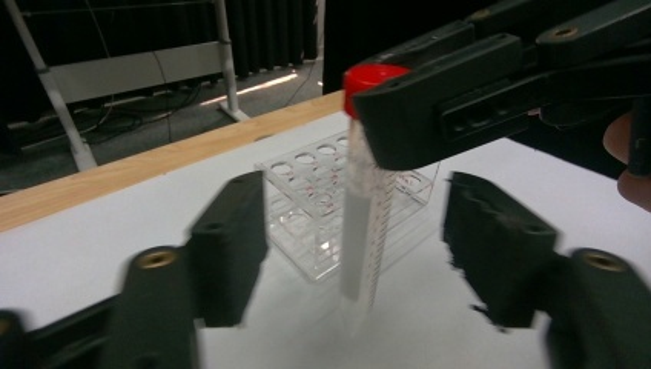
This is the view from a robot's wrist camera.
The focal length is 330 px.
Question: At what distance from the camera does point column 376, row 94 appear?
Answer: Point column 376, row 94 has a depth from the camera of 3.2 inches.

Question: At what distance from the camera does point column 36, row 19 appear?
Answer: Point column 36, row 19 has a depth from the camera of 53.5 inches.

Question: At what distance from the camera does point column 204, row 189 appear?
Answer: Point column 204, row 189 has a depth from the camera of 14.0 inches.

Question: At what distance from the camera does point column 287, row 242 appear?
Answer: Point column 287, row 242 has a depth from the camera of 11.8 inches.

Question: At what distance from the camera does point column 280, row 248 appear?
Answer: Point column 280, row 248 has a depth from the camera of 11.6 inches.

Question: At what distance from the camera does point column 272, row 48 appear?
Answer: Point column 272, row 48 has a depth from the camera of 91.8 inches.

